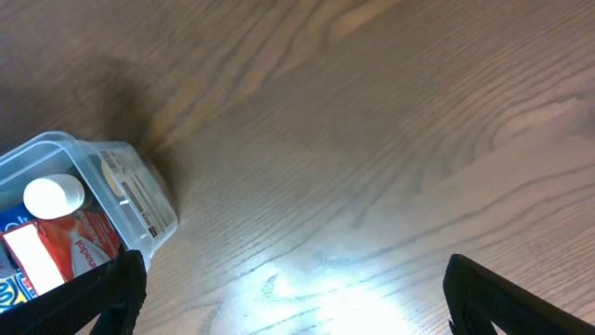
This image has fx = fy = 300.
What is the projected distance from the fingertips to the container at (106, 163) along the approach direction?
For the fingertips to be even with the container, the arm must advance 15.3 cm.
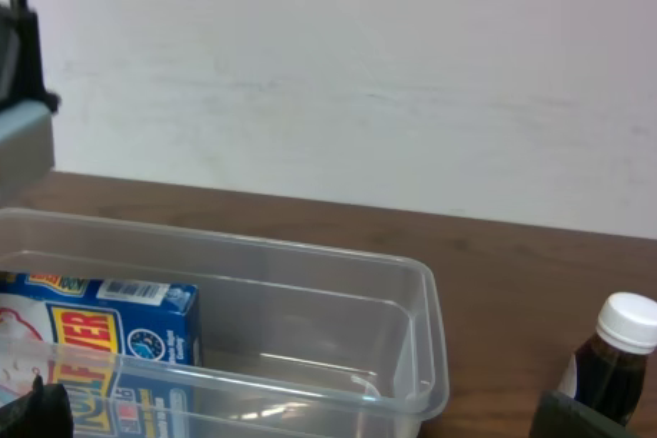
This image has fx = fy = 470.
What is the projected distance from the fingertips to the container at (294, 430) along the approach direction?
For the fingertips to be even with the container at (294, 430), the arm must advance 9.2 cm.
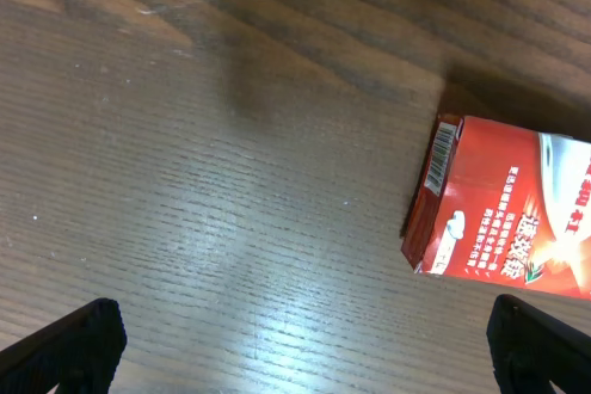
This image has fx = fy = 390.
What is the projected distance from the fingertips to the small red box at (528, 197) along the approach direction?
For the fingertips to be even with the small red box, the arm must advance 7.0 cm.
